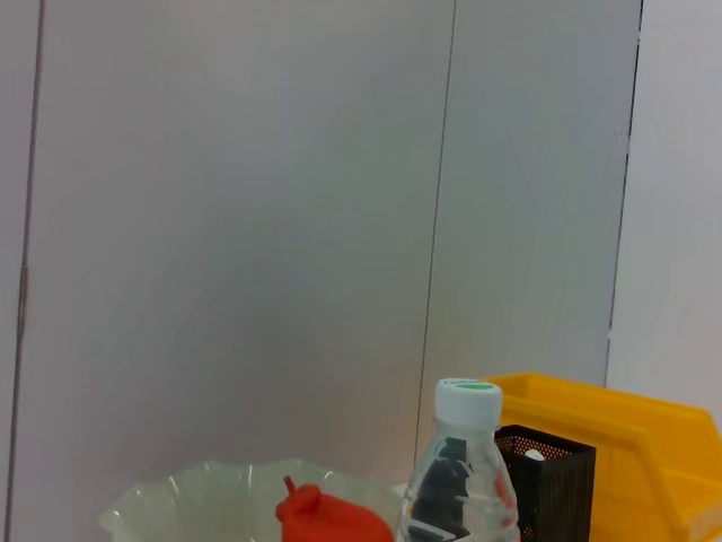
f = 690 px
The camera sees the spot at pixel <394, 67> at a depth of 65.8 cm.
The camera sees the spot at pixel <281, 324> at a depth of 59.2 cm.
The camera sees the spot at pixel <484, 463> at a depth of 32.3 cm.
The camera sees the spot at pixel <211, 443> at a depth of 55.7 cm.
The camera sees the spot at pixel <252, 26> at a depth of 54.9 cm.
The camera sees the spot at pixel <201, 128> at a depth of 52.7 cm.
